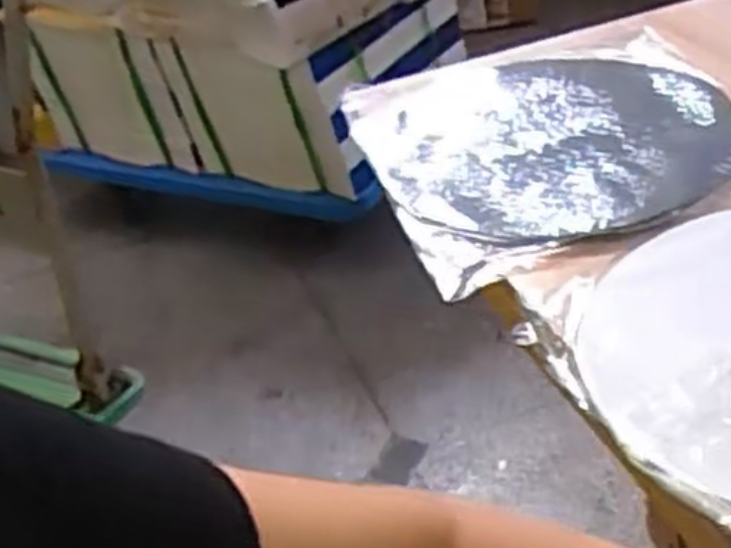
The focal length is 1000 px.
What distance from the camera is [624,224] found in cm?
71.2

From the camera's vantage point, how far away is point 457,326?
193.7cm

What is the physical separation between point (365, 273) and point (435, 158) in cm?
120.8

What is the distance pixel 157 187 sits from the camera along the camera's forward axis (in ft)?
7.405

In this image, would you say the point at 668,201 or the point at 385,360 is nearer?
the point at 668,201

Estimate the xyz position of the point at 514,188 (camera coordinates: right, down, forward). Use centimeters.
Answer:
(11.6, -6.7, 77.7)

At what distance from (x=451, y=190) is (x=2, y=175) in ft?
3.271

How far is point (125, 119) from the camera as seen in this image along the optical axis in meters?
2.220

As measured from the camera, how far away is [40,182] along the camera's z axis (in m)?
1.622

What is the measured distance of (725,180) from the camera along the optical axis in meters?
0.731

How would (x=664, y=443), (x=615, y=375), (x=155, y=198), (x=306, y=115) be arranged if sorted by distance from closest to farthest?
(x=664, y=443) → (x=615, y=375) → (x=306, y=115) → (x=155, y=198)

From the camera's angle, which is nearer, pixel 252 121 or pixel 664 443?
pixel 664 443

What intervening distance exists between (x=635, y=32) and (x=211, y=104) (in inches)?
48.40

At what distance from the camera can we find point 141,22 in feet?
6.721

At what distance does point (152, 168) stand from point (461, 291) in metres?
1.631

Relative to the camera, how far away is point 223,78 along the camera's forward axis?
6.624ft

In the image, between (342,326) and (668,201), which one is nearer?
(668,201)

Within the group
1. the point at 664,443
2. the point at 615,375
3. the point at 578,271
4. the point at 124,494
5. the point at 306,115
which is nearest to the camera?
the point at 124,494

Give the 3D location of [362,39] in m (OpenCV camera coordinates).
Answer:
(0.006, -0.421, 1.894)

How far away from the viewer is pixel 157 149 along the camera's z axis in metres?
2.237

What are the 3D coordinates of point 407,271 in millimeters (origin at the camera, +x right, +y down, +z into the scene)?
(86, -3, 1972)

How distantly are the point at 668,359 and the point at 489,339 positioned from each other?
132.2cm

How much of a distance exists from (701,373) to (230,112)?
1.605 m
